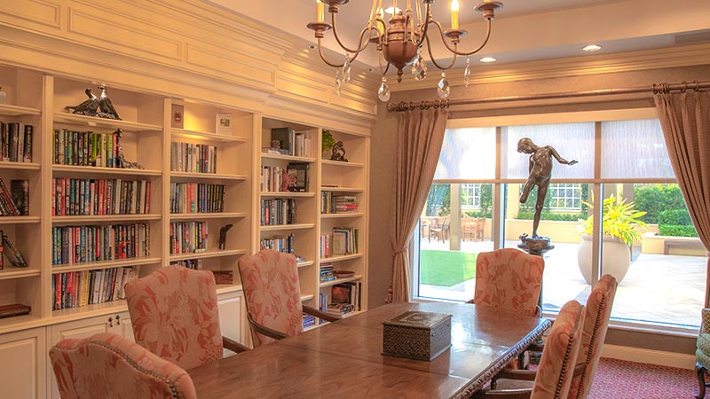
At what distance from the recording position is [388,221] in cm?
596

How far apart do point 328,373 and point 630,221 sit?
3849 millimetres

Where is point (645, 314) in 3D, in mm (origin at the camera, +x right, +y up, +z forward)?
(2607, -1031, 4941)

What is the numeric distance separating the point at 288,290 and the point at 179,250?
100 centimetres

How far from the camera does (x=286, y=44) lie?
4.29 metres

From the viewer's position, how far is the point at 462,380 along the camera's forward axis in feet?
6.91

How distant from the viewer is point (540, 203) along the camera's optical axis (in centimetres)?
492

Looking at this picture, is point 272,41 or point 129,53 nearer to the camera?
point 129,53

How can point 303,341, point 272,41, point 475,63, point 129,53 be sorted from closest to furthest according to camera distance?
point 303,341 < point 129,53 < point 272,41 < point 475,63

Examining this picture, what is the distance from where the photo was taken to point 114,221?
3.62m

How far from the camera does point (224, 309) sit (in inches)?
161

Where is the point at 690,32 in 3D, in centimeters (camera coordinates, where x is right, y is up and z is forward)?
(254, 127, 417)

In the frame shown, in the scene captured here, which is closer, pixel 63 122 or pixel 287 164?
pixel 63 122

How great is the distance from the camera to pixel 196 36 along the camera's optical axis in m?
3.62

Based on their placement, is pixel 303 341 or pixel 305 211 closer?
pixel 303 341

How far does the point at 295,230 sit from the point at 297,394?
346 centimetres

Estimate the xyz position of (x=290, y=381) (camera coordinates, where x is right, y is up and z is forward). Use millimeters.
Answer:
(-241, -684, 2066)

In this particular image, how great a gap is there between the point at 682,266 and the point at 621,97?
1.56m

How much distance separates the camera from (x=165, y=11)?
11.2 feet

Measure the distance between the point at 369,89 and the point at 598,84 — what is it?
2.22 metres

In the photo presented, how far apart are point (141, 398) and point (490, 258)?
309cm

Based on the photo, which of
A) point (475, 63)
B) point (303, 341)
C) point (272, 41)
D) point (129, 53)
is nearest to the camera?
point (303, 341)

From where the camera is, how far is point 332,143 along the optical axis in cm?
557
